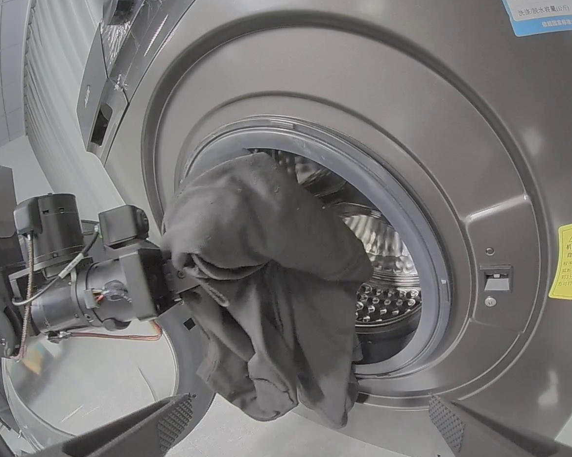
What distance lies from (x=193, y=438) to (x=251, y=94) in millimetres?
908

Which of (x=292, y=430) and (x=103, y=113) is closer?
(x=103, y=113)

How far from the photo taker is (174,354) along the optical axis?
0.364 meters

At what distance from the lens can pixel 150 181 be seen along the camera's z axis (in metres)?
0.328

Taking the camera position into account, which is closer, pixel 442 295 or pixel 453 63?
pixel 453 63

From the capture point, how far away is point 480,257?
0.138 meters

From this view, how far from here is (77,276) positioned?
194 mm

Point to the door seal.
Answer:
(434, 294)

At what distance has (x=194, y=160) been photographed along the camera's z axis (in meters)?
0.253

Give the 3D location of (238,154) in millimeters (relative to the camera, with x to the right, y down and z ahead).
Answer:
(-41, -64, 216)

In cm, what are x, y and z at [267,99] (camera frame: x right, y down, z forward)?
(-1.4, -9.3, 17.5)

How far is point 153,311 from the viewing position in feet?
0.564

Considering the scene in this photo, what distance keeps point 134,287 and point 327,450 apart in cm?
57.2

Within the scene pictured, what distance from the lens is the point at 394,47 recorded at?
4.31 inches

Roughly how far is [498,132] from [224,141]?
194mm

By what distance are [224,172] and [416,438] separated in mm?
461

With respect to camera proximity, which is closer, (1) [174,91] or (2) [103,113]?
(1) [174,91]

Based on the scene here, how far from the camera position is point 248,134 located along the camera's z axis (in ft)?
0.640
